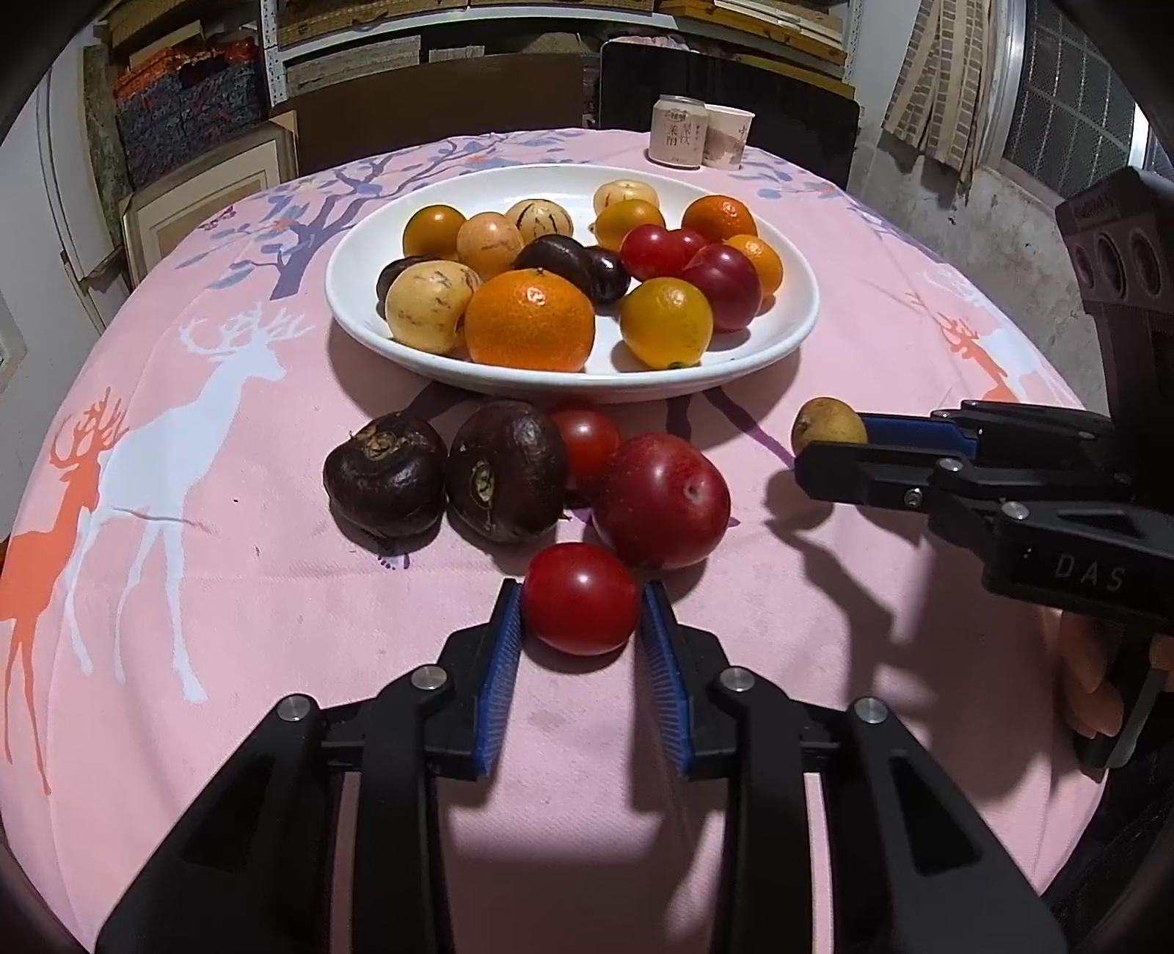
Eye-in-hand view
Reply with right or left: which side of the dark brown wrinkled fruit seen at <507, 459> is the cup on in the image? Answer in JSON.
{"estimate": "right"}
Which side of the cup is the white plate seen at <519, 183> on in the image, left or right? Answer in JSON.
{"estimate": "left"}
In the camera's frame, what displacement brings the tomato seen at <580, 601> to where the dark brown wrinkled fruit seen at <507, 459> is? Give left/right, up/down and forward/back. (Unit: mm) No need to be exact. Count left and down and forward as positive. Answer in JSON.
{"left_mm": 20, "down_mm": -34, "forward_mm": 16}
On the screen, to get to the white plate seen at <519, 183>, which vertical direction does the tomato seen at <580, 601> need to take? Answer in JSON.
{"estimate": "up"}
depth check: moving the white plate seen at <519, 183> to the tomato seen at <580, 601>, does it go closer to the camera or farther from it? Answer in JSON.
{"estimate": "closer"}
Does the cup lie farther from the camera than the dark brown wrinkled fruit seen at <507, 459>, or closer to it? Answer in JSON.
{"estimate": "farther"}
In the displayed image, does the tomato seen at <580, 601> lie down or up relative to the cup? Answer in JSON.
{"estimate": "down"}
